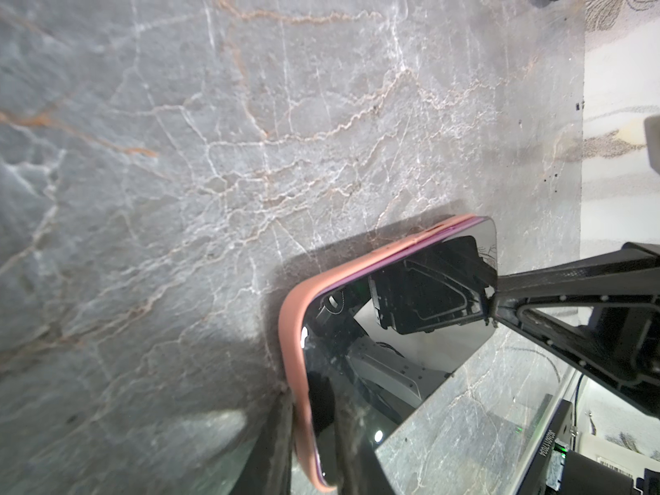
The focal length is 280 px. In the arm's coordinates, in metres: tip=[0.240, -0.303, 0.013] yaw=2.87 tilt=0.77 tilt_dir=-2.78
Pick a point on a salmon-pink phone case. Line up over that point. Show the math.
Salmon-pink phone case: pixel (292, 342)
Going straight down, the gripper lands at: (307, 404)
Error right in the picture ≈ -0.006 m
Error up in the picture ≈ 0.021 m
Picture right, in the arm's axes = (cos(yaw), sin(yaw)) = (cos(2.87), sin(2.87)) = (-0.963, 0.268)
Picture up, in the arm's axes = (-sin(yaw), cos(yaw)) = (-0.268, -0.963)
Move = error right · picture right + error up · picture up = -0.006 · (-0.963, 0.268) + 0.021 · (-0.268, -0.963) = (0.000, -0.022) m
Goal = tip + move = (0.240, -0.303) + (0.000, -0.022) = (0.240, -0.325) m
Distance to move = √(0.000² + (-0.022)²) = 0.022 m
Already lined up (within 0.02 m)? 0.022 ≥ 0.02, so no
